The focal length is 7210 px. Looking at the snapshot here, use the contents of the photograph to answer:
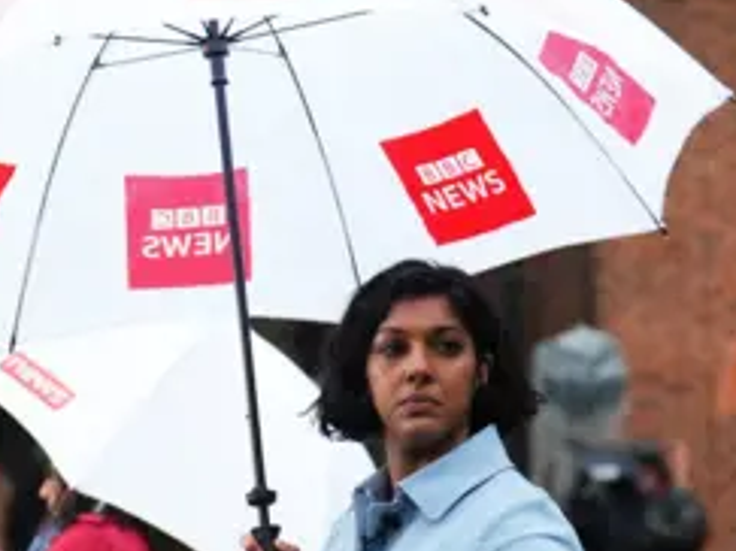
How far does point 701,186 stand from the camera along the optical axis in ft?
153

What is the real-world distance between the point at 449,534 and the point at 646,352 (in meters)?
37.1

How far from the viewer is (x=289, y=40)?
13.4 metres

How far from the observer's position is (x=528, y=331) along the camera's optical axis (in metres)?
46.0

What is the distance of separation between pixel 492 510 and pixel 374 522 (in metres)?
0.23

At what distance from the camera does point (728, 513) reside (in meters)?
45.2

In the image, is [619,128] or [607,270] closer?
[619,128]

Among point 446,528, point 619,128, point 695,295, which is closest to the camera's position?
point 446,528

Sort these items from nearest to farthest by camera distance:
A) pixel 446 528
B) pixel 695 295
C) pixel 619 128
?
pixel 446 528 < pixel 619 128 < pixel 695 295

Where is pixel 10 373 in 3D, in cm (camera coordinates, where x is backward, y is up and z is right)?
(-1491, -20, -74)

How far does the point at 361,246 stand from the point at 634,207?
0.75 m

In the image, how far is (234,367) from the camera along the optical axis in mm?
14667

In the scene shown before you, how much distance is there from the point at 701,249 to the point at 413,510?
36.7 m

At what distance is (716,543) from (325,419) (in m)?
34.6

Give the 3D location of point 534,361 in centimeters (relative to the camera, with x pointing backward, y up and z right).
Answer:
(-3917, -47, 90)

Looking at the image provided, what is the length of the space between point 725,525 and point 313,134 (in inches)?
1263

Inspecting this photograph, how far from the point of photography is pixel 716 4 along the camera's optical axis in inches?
1386

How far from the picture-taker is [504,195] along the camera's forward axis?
42.1ft

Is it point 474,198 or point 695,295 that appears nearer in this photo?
point 474,198

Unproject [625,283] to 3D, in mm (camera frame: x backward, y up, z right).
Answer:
(-48831, -51, 1743)

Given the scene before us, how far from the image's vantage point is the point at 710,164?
46.3 meters

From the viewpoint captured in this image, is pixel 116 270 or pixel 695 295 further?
pixel 695 295

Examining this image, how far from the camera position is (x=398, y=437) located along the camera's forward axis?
1118 cm
